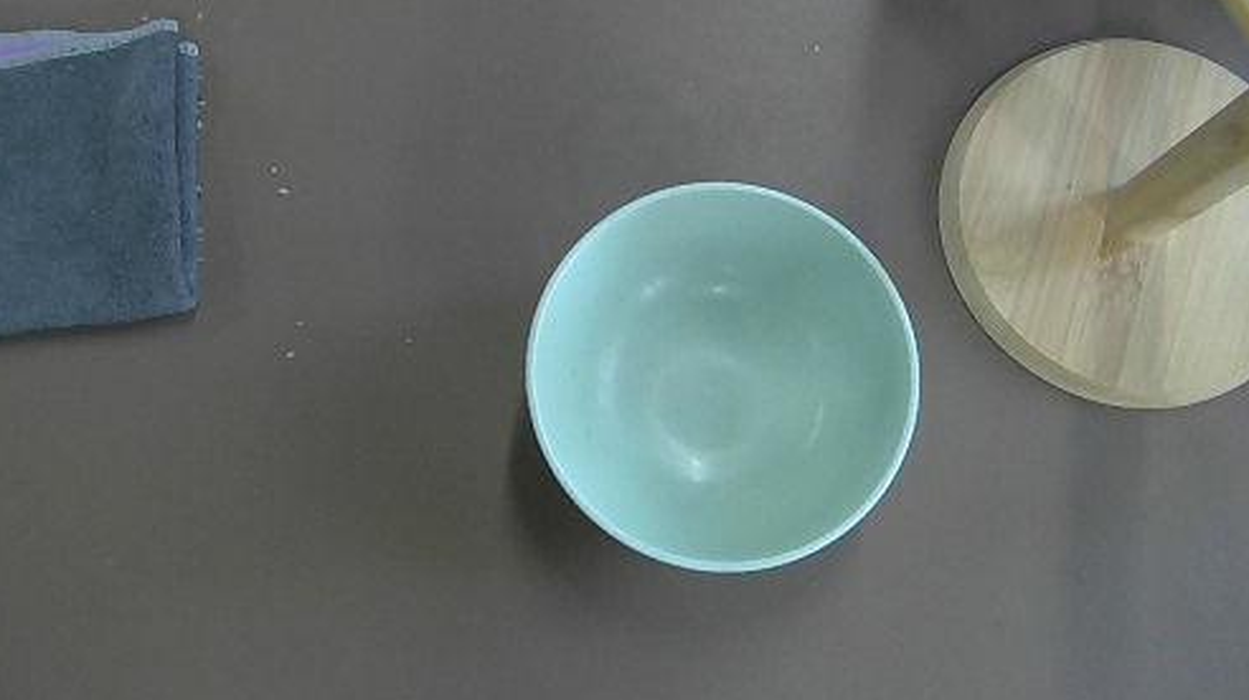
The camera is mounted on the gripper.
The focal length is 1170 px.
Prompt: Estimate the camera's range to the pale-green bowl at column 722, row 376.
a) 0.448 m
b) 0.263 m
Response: a)

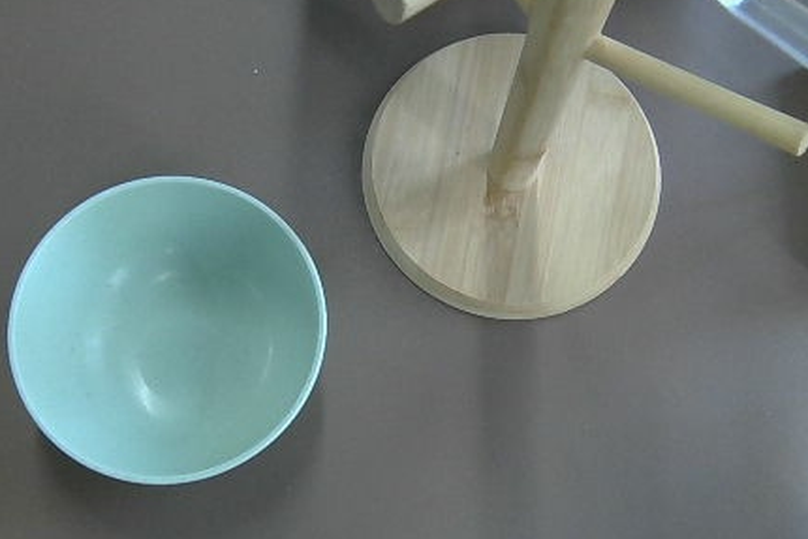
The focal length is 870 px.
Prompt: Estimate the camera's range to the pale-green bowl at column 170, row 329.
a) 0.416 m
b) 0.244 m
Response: a)

